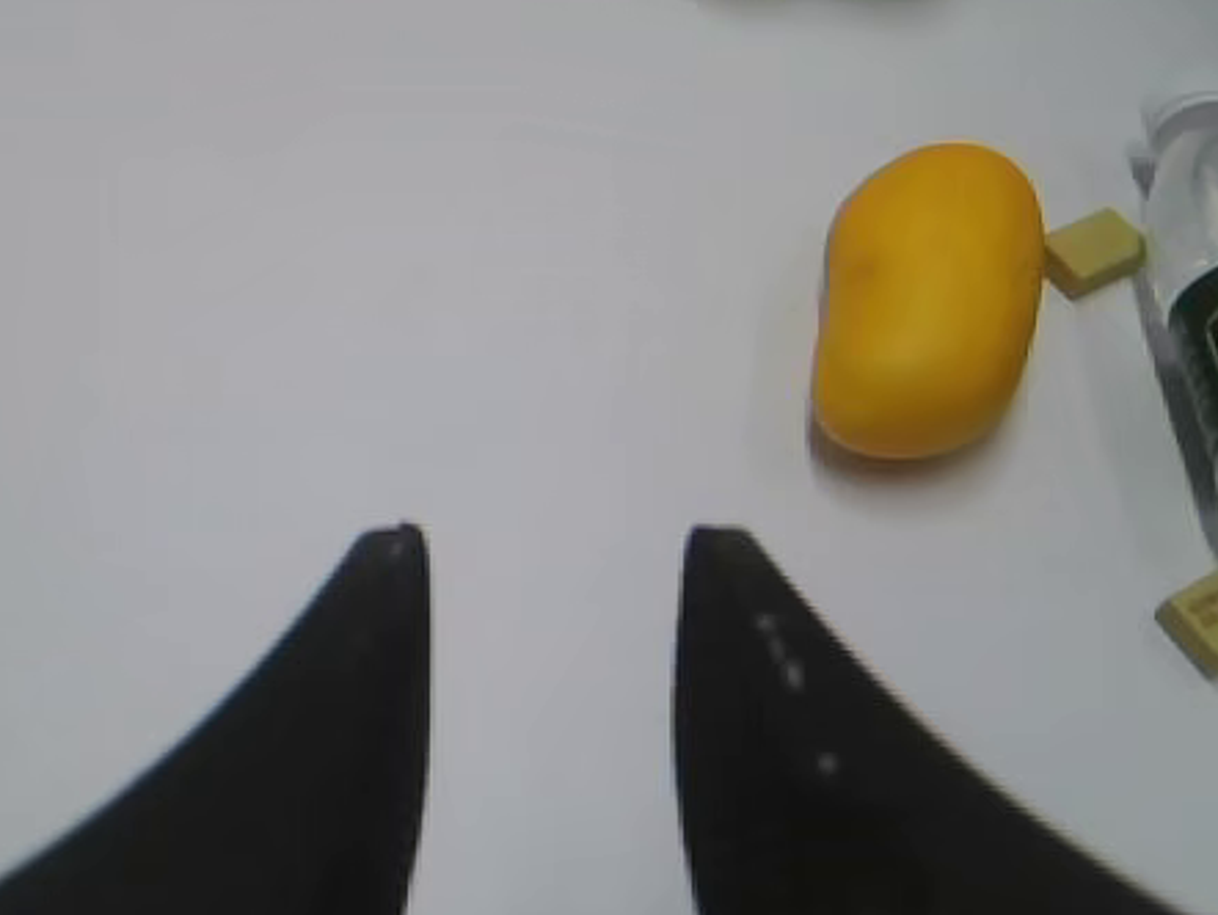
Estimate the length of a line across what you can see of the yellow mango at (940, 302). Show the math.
Real span ≈ 5.9 cm
Endpoints: (825, 291), (1034, 312)
Span in the image = sqrt((1034 - 825)^2 + (312 - 291)^2) = 210 px
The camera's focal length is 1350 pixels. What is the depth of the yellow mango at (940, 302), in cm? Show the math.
Distance from the camera = focal length * real span / span in the image = 1350 * 5.9 / 210 = 37.9 cm
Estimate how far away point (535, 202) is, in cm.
47.6
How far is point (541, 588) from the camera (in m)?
0.38
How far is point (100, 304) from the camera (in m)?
0.44
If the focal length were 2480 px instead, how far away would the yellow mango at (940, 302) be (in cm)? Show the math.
Distance from the camera = focal length * real span / span in the image = 2480 * 5.9 / 210 = 69.7 cm
